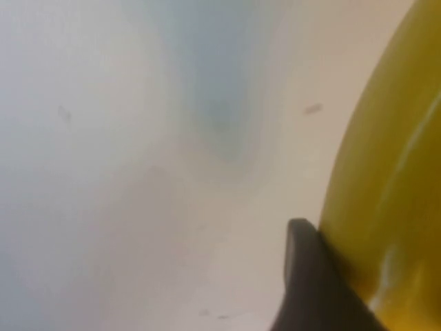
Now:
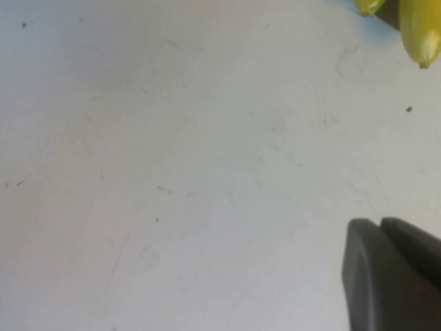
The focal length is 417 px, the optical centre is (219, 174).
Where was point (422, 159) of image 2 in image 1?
out of view
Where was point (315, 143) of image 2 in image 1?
out of view
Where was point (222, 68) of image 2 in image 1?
out of view
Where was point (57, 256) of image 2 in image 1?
out of view
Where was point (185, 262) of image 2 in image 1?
out of view
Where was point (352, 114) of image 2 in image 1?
out of view
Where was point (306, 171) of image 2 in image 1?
out of view
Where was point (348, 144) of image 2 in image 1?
out of view
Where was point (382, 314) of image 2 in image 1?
on the gripper
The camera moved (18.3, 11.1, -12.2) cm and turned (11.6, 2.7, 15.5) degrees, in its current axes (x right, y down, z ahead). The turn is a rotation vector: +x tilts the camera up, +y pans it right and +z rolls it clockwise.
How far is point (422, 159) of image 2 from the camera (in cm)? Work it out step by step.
Same point in image 1: out of view, so can't triangulate
Depth ≈ 30.6 cm
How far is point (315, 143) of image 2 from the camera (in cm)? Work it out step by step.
Same point in image 1: out of view, so can't triangulate
Depth ≈ 31.8 cm
